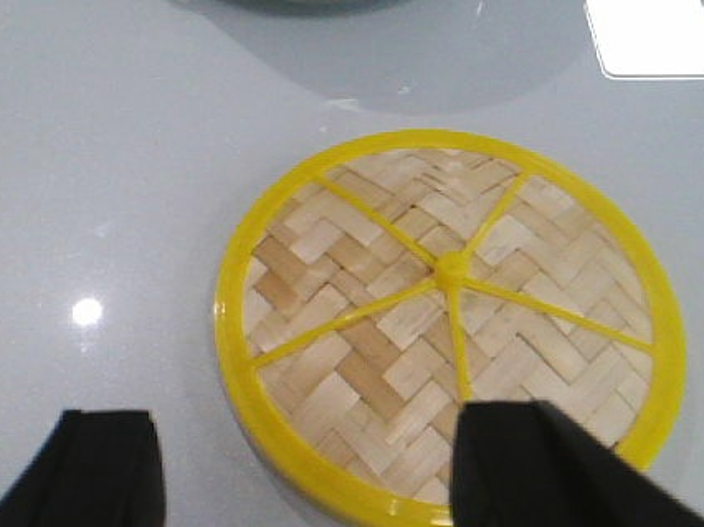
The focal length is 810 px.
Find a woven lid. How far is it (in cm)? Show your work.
Position in the image: (422, 271)
Edges: (238, 412), (643, 241)
Apparent size = sqrt((643 - 238)^2 + (412 - 241)^2) = 440 px
Real size ≈ 21.8 cm
Distance = focal length * real size / apparent size = 810 * 21.8 / 440 = 40.1 cm
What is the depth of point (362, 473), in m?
0.34
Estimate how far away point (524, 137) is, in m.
0.47
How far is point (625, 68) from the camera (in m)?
0.50
